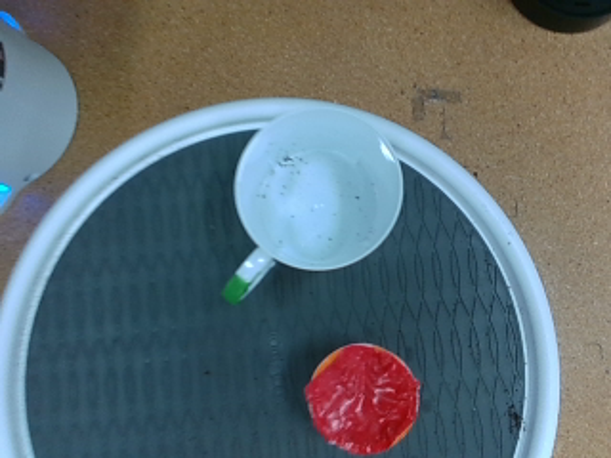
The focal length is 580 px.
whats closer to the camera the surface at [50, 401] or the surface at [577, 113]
The surface at [50, 401]

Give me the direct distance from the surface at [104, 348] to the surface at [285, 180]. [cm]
Approximately 13.6cm

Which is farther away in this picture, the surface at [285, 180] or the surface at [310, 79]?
The surface at [310, 79]

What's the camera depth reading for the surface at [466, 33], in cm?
Approximately 53.5cm

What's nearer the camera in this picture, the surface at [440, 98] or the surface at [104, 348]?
The surface at [104, 348]

